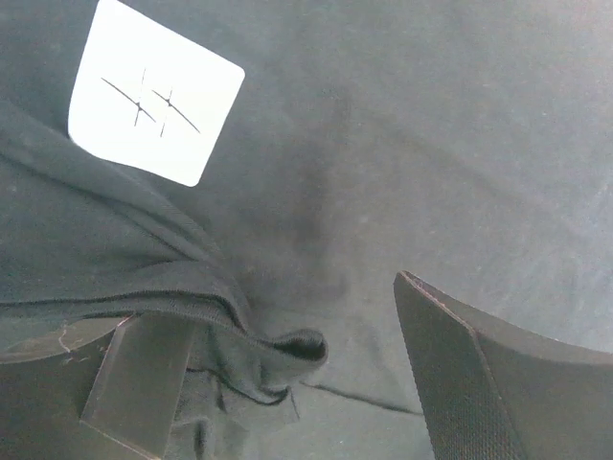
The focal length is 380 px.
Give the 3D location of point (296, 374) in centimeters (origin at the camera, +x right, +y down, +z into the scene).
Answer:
(-0.1, 7.4, 19.7)

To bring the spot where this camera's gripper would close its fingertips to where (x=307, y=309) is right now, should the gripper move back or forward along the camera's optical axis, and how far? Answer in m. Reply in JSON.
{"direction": "forward", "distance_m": 0.046}

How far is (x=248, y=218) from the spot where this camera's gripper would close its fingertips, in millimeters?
36

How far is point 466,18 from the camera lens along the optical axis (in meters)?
0.161

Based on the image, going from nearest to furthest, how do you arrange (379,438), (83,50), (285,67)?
(83,50)
(285,67)
(379,438)

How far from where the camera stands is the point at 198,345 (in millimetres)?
180

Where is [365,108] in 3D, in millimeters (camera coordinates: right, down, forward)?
(29, -54, 162)

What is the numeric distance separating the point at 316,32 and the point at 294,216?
0.075 meters

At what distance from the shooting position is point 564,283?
0.261 meters

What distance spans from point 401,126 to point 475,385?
123 mm

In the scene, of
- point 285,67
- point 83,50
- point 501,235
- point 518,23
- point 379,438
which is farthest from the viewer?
point 379,438

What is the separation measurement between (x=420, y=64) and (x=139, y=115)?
118 millimetres

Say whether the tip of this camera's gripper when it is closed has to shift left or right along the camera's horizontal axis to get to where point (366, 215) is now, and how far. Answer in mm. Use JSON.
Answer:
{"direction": "right", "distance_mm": 34}

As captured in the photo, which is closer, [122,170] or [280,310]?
[122,170]

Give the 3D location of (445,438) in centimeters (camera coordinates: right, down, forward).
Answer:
(3.9, 5.4, 9.7)

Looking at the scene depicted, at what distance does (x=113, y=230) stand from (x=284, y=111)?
0.083 m

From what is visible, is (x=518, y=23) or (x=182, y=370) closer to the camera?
(x=182, y=370)

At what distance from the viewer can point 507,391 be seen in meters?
0.068

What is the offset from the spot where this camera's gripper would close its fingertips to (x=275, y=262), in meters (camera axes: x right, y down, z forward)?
(-0.010, -0.005, 0.029)

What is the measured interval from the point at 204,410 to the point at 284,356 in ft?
0.184

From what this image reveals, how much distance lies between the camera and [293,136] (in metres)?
0.157

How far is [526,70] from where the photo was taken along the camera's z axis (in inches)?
7.13

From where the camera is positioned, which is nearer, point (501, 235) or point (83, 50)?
point (83, 50)

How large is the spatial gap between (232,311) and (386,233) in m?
0.086

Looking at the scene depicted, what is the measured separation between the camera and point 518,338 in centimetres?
8.1

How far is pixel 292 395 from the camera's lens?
21.4 centimetres

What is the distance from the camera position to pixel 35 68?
12.0cm
